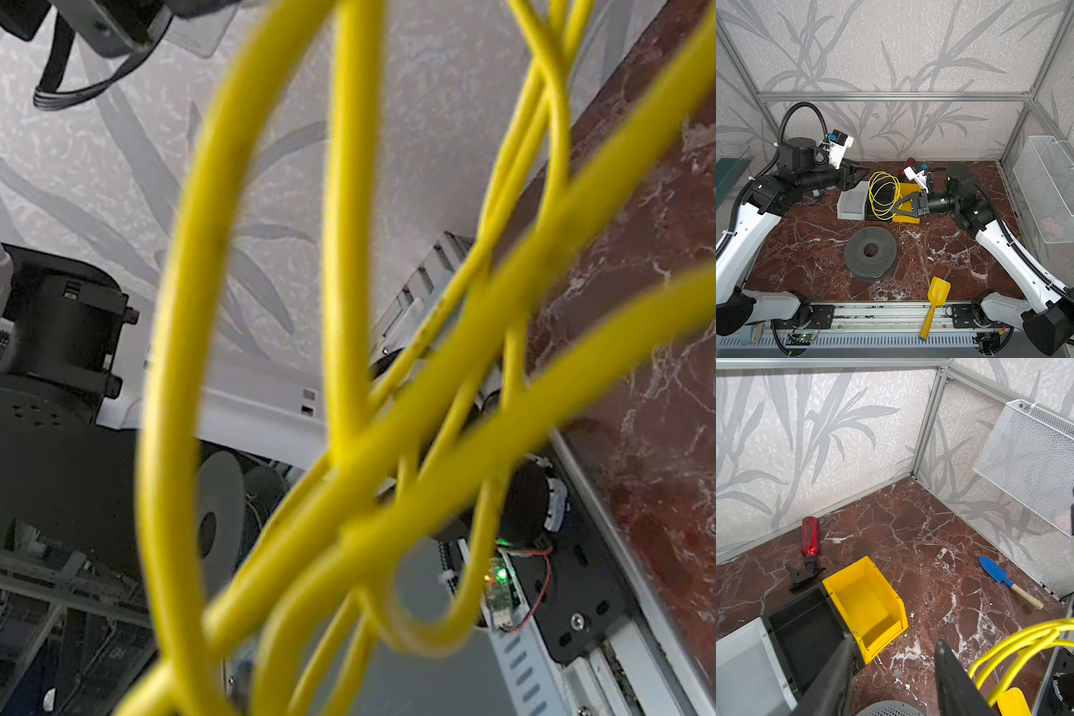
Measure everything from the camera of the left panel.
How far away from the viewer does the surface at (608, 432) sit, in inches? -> around 22.6 in
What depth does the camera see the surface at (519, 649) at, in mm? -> around 579 mm
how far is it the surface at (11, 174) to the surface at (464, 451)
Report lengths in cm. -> around 72.1 cm
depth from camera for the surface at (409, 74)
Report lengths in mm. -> around 713 mm
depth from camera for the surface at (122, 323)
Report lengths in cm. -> around 43.9 cm
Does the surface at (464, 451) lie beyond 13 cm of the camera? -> nope
